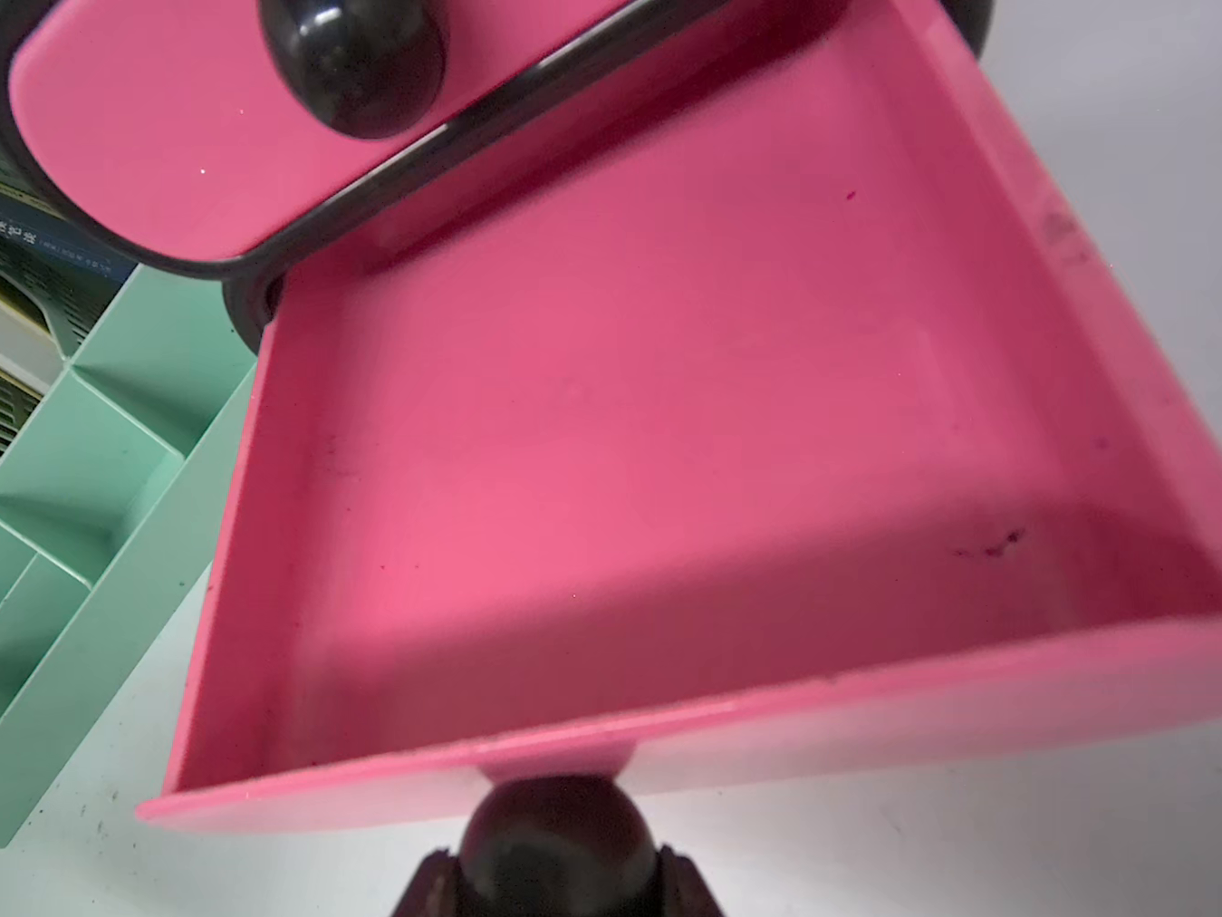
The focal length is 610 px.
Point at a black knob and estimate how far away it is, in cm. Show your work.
Position in the image: (360, 54)
Edges: (277, 69), (444, 69)
Size in pixels = 444 - 277 = 167 px
Real size ≈ 2.8 cm
Distance from the camera = focal length × real size / size in pixels = 610 × 2.8 / 167 = 10.2 cm
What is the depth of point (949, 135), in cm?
9.8
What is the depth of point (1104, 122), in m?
0.188
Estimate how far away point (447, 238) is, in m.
0.178
